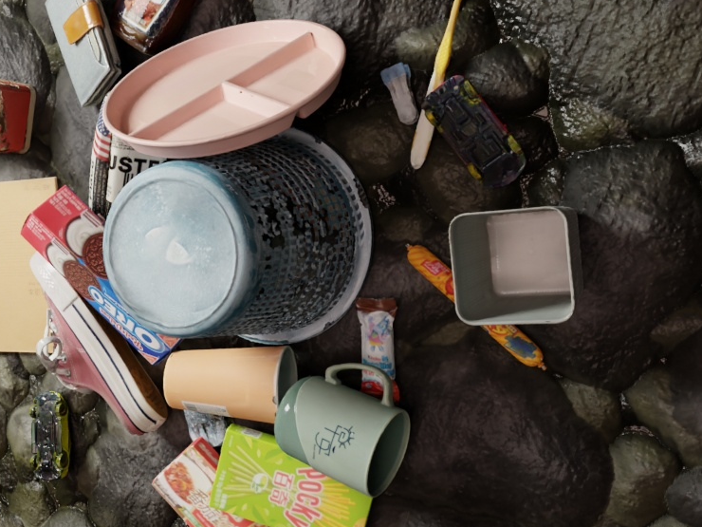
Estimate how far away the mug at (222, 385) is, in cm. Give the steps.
Edge pixels: (162, 377), (298, 377)
Actual size: about 13.7 cm
Size in the image = 298 - 162 = 136 px
Focal length: about 870 px
Depth = focal length * actual size / size in the image = 870 * 13.7 / 136 = 87.6 cm
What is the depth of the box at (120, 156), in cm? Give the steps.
Edge pixels: (154, 157), (100, 215)
Actual size: about 8.7 cm
Size in the image = sqrt((154 - 100)^2 + (215 - 157)^2) = 79 px
Depth = focal length * actual size / size in the image = 870 * 8.7 / 79 = 95.8 cm
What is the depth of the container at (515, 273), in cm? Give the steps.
Edge pixels: (450, 265), (580, 265)
Actual size: about 10.7 cm
Size in the image = 580 - 450 = 130 px
Depth = focal length * actual size / size in the image = 870 * 10.7 / 130 = 71.6 cm
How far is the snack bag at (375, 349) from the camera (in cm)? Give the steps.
Edge pixels: (376, 299), (379, 396)
Actual size: about 9.4 cm
Size in the image = sqrt((379 - 376)^2 + (396 - 299)^2) = 97 px
Depth = focal length * actual size / size in the image = 870 * 9.4 / 97 = 84.3 cm
